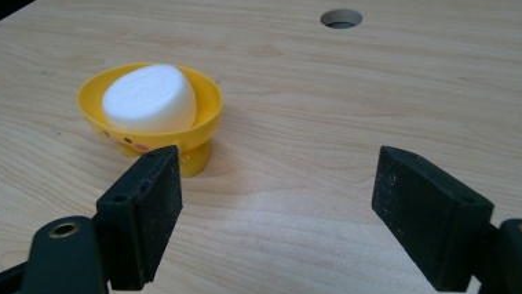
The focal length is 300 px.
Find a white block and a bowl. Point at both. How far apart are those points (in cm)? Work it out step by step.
White block: pixel (150, 97), depth ~ 20.8 cm
Bowl: pixel (150, 130), depth ~ 20.3 cm
Offset across the image ~ 2.3 cm
Depth offset = 20.8 - 20.3 = 0.5 cm
Straight-line distance = sqrt(offset across the image**2 + depth offset**2) = sqrt(2.3**2 + 0.5**2) = 2.4 cm
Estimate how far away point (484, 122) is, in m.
0.237
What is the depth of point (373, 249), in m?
0.186
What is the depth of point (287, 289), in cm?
17.8
